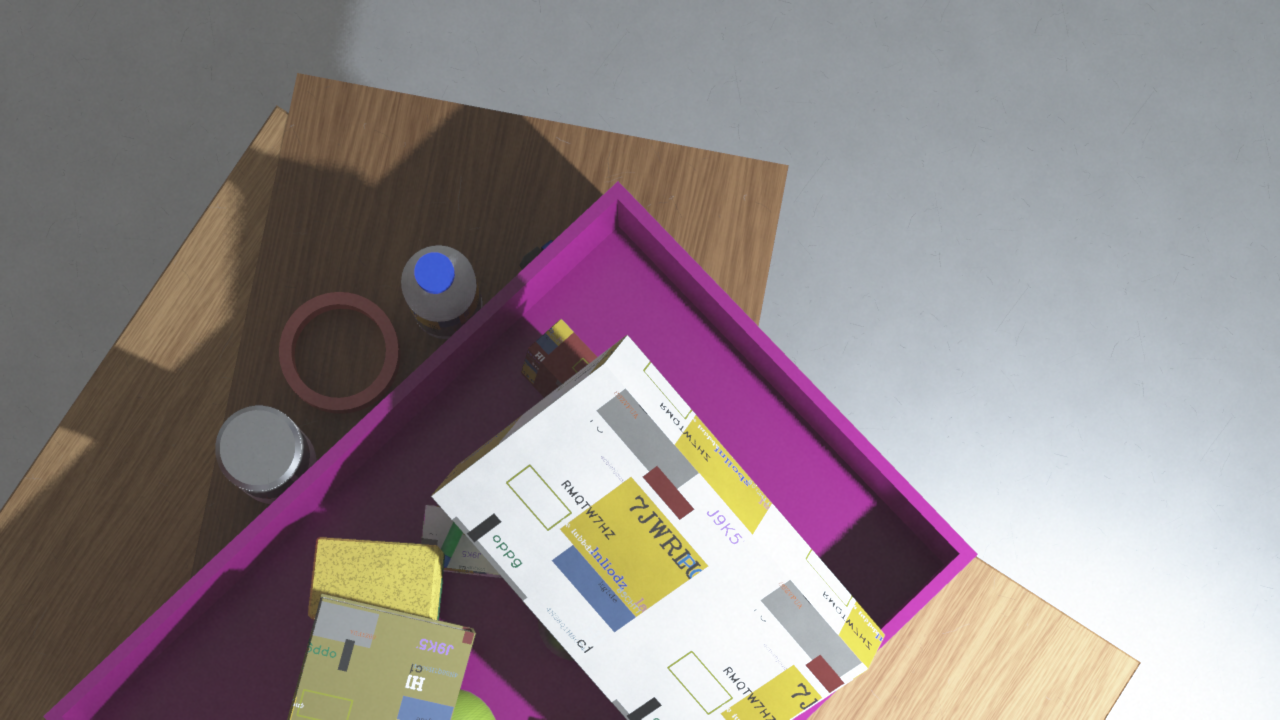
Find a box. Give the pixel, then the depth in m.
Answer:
[656,554], 2.248 m

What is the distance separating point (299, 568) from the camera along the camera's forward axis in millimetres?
2430

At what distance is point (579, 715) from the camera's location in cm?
241.5

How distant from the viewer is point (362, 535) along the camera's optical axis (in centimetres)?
243.4

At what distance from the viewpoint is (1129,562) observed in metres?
3.100

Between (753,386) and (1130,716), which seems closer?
(753,386)

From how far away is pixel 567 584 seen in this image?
7.489 ft

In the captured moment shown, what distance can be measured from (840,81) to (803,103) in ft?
0.149

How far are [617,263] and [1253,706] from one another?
988 millimetres

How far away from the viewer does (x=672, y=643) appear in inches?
89.55

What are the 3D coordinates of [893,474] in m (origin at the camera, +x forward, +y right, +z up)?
(2.324, 0.194, -0.088)

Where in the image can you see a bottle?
(440,290)

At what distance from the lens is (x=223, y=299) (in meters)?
2.464

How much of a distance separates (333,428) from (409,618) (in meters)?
0.227

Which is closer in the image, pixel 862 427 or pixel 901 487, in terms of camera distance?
pixel 901 487

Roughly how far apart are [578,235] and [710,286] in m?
0.110

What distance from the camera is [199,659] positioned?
242.0cm

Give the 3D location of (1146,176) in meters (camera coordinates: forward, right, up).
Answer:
(3.155, 0.527, 0.191)
